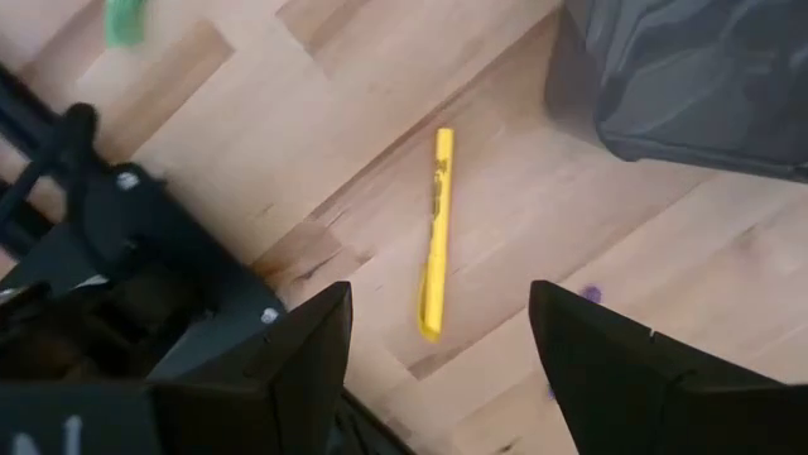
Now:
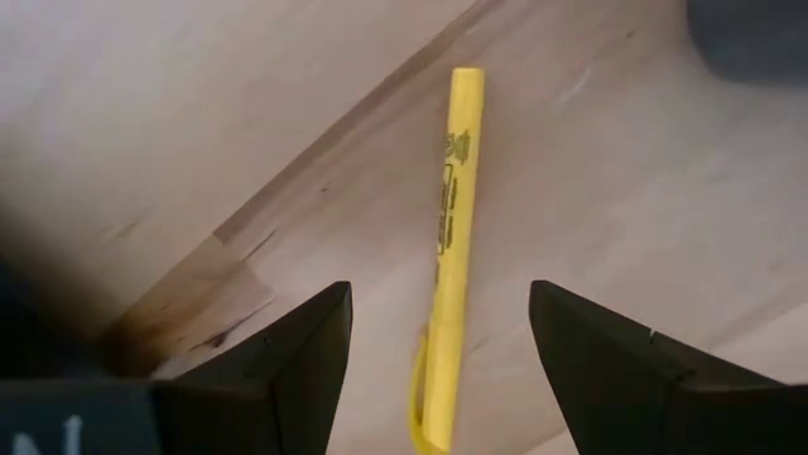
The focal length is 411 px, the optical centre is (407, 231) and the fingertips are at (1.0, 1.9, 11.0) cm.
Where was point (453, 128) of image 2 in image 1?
[439, 156]
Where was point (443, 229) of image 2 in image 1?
[434, 206]
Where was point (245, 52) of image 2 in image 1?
[335, 121]
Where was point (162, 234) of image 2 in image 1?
[282, 214]
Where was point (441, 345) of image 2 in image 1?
[435, 269]
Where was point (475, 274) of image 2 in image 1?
[452, 230]
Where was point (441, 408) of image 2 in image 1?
[435, 307]
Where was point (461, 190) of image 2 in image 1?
[443, 186]
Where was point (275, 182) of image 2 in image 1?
[347, 184]
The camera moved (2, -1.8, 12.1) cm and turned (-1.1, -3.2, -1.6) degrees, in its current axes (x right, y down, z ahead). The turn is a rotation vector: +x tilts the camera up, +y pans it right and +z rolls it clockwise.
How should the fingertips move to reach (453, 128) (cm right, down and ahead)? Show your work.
Match in image 1: (439, 156)
Lens distortion: small
Corrected for the turn = (439, 156) rotated by (1.1, 3.2, 1.6) degrees = (465, 149)
Shift in y = 149 - 128 = 21 px
Pixels from centre = 149 - 231 = -82 px
Depth = (focal length * move down - pixels from centre * move ahead) / shift = (411 * (-1.8) - (-82) * 12.1) / 21 = (-739.8 - (-992.2)) / 21 = 252.4 / 21 = 12.0 cm
Right of the camera = (x - centre x) * depth / focal length = (453 - 407) * 12.0 / 411 = 1.3 cm
Down from the camera = (y - centre y) * depth / focal length = (128 - 231) * 12.0 / 411 = -3.0 cm
Offset = (right, down, depth) - fingertips = (1.3, -3.0, 12.0) - (1.0, 1.9, 11.0) = (0.3, -4.9, 1.0) cm
Between the fingers? no
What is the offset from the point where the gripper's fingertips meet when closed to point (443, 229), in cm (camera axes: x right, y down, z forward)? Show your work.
Match in image 1: (434, 206)
Lens distortion: small
Corrected for the turn = (434, 206) rotated by (1.1, 3.2, 1.6) degrees = (458, 199)
Shift in y = 199 - 229 = -30 px
Pixels from centre = 199 - 231 = -32 px
Depth = (focal length * move down - pixels from centre * move ahead) / shift = (411 * (-1.8) - (-32) * 12.1) / (-30) = (-739.8 - (-387.2)) / (-30) = -352.6 / (-30) = 11.8 cm
Right of the camera = (x - centre x) * depth / focal length = (443 - 407) * 11.8 / 411 = 1.0 cm
Down from the camera = (y - centre y) * depth / focal length = (229 - 231) * 11.8 / 411 = -0.1 cm
Offset = (right, down, depth) - fingertips = (1.0, -0.1, 11.8) - (1.0, 1.9, 11.0) = (0.0, -2.0, 0.8) cm
Between the fingers? maybe
